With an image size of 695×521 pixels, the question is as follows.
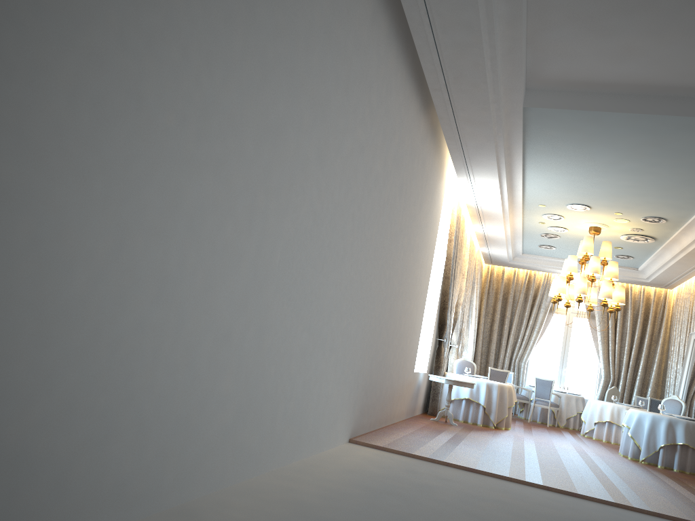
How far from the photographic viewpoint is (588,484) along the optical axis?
6.57m

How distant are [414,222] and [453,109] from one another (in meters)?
1.64

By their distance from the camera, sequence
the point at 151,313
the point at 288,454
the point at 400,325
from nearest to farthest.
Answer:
the point at 151,313 < the point at 288,454 < the point at 400,325

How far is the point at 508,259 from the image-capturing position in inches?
643

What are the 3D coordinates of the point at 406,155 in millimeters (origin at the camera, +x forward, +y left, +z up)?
(7278, -710, 1268)

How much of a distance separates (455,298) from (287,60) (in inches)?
355

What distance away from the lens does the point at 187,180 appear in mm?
2966

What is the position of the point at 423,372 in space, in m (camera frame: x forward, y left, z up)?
(10.92, -1.39, -2.04)

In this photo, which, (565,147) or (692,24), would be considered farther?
(565,147)

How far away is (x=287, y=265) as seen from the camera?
4.29 m

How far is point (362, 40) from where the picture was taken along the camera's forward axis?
16.9ft

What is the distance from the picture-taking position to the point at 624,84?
703cm

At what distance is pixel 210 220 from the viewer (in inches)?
127

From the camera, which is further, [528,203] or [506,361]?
[506,361]

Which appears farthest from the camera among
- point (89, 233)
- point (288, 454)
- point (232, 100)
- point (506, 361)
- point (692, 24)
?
point (506, 361)

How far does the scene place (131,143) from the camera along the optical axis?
8.32 ft

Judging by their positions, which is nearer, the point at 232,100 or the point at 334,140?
the point at 232,100

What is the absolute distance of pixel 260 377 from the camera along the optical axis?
13.5 feet

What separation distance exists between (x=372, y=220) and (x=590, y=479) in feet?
13.1

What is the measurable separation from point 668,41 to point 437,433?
5.68m

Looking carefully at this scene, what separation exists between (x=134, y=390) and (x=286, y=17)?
2397 millimetres

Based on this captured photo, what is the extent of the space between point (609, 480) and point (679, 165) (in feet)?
14.6

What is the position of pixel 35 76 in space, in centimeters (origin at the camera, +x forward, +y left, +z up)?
(203, 105, 62)
